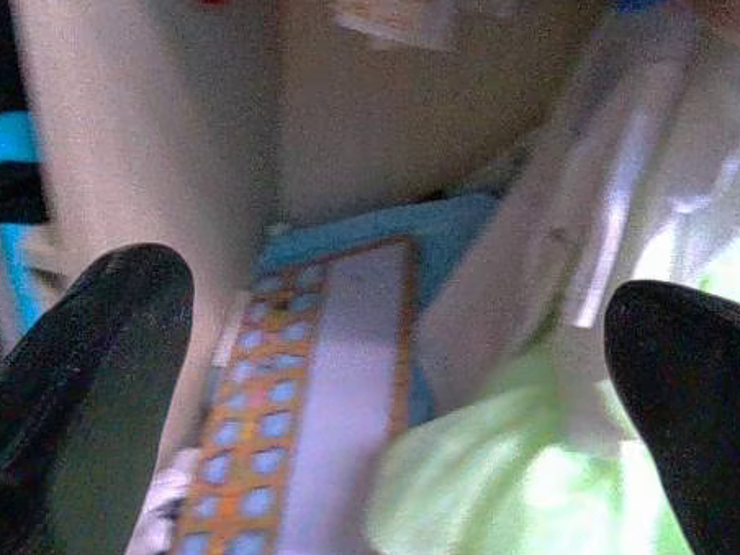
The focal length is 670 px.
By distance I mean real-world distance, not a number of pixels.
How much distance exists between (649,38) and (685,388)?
0.951 feet

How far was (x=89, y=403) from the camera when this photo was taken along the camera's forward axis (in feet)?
0.216

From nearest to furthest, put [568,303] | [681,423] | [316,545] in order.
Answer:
1. [681,423]
2. [568,303]
3. [316,545]

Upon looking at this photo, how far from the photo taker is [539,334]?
0.424 metres

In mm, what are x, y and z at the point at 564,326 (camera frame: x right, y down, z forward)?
(98, 25, 343)

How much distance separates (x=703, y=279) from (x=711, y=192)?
42 mm

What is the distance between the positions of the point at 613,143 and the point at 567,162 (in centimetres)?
4.6

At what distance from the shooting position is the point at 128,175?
0.494 metres

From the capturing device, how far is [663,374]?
90 millimetres

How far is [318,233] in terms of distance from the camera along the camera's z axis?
794 millimetres

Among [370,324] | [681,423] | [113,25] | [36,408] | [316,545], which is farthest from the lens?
[370,324]

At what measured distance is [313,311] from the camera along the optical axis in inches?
28.16

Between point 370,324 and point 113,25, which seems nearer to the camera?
point 113,25

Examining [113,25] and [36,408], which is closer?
[36,408]

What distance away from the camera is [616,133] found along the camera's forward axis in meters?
0.332

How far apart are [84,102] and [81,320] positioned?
1.336 feet

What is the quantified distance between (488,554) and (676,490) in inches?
12.21

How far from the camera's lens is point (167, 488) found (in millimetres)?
620

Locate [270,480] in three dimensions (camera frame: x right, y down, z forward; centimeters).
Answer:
(-8.6, 17.5, 59.0)

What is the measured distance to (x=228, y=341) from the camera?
0.728 m

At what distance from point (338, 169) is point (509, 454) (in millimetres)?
495

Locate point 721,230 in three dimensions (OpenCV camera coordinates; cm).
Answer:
(15.7, -2.2, 30.3)

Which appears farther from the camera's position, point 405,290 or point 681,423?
point 405,290
